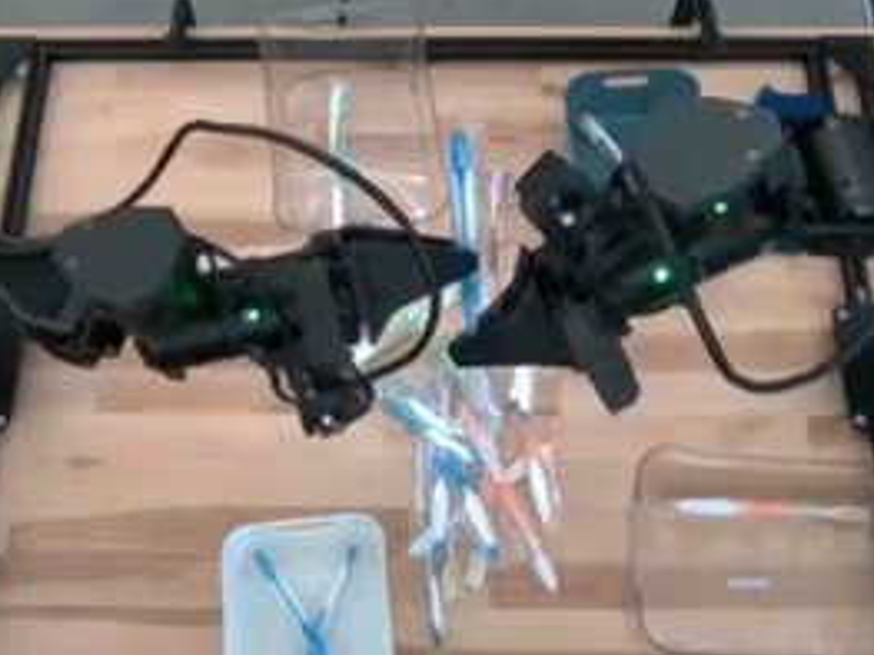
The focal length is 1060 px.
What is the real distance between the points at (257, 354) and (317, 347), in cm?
8.7
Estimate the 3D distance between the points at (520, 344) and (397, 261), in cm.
9.4
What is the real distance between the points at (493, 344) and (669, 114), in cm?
17.9
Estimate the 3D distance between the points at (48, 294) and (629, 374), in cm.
34.9
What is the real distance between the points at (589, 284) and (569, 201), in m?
0.064
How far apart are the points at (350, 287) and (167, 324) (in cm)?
10.5
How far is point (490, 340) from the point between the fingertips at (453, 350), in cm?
3.0
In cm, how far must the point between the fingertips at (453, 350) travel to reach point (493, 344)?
3.1
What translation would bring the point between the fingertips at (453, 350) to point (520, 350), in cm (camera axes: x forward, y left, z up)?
-1.9, -3.9, 0.3
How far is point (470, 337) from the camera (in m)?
0.644
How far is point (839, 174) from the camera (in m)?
0.581
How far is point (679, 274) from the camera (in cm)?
60.6
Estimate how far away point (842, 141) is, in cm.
58.7
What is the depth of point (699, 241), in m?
0.599
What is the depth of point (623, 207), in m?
0.631
